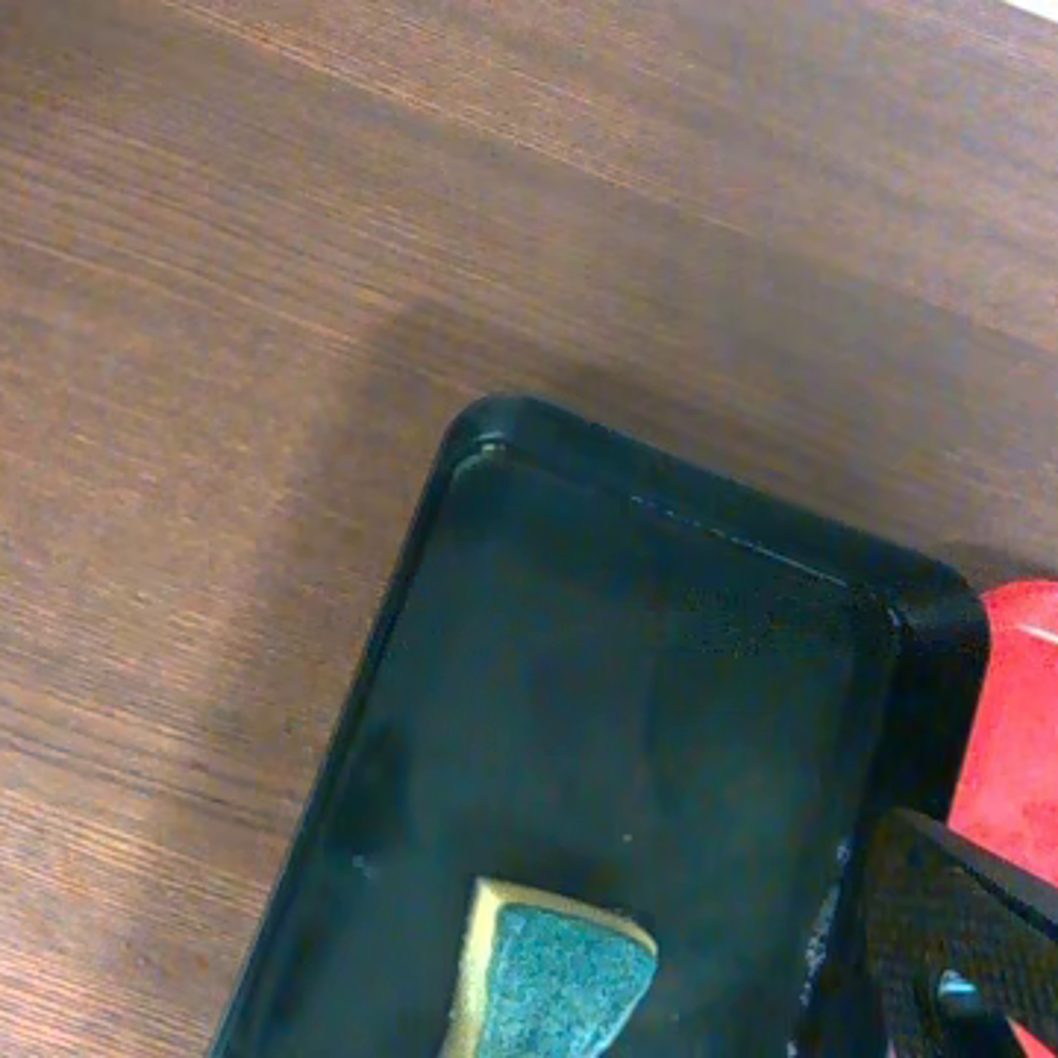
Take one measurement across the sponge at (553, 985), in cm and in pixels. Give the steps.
True span ≈ 5.4 cm
Edge pixels: (461, 967), (640, 1002)
Span in pixels = √((640 - 461)² + (1002 - 967)²) = 182 px
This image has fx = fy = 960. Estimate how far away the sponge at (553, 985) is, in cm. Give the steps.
Depth = focal length · true span / span in pixels = 960 · 5.4 / 182 = 28.5 cm
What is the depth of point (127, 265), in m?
0.342
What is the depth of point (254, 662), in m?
0.320
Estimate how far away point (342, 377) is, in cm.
34.2
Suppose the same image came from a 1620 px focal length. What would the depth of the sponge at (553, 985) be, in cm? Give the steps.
Depth = focal length · true span / span in pixels = 1620 · 5.4 / 182 = 48.1 cm
